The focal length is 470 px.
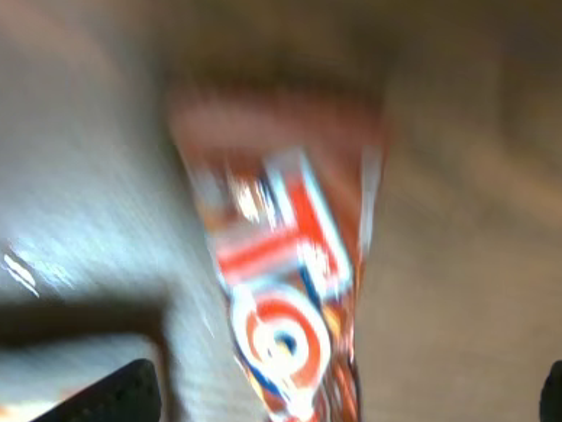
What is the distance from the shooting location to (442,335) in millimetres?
150

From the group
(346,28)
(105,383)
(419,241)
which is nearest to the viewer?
(105,383)

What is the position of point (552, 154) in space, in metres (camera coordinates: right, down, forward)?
(0.083, -0.017, 0.134)

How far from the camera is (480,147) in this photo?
0.131 meters

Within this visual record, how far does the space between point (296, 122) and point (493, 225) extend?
6.9 cm

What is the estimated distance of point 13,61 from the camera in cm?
11.4

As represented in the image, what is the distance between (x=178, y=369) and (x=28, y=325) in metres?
0.041

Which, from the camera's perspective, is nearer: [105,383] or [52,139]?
[105,383]

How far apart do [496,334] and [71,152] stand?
0.140 meters

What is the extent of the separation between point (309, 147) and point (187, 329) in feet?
0.207

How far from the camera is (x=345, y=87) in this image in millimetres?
122

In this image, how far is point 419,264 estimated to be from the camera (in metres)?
0.141

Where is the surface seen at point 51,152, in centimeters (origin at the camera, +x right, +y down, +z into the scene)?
(-5.4, -1.4, 12.1)

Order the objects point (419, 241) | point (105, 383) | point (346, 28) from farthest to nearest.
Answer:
1. point (419, 241)
2. point (346, 28)
3. point (105, 383)

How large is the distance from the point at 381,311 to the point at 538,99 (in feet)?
0.259

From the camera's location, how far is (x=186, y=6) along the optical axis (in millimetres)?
113

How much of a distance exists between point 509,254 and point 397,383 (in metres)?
0.057

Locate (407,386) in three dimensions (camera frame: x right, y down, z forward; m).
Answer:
(0.043, 0.060, 0.155)

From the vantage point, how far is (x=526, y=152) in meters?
0.133

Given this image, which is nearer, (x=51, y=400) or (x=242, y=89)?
(x=242, y=89)

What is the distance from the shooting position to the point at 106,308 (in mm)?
135

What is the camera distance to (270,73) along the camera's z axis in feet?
0.393

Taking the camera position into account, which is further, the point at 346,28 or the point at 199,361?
the point at 199,361
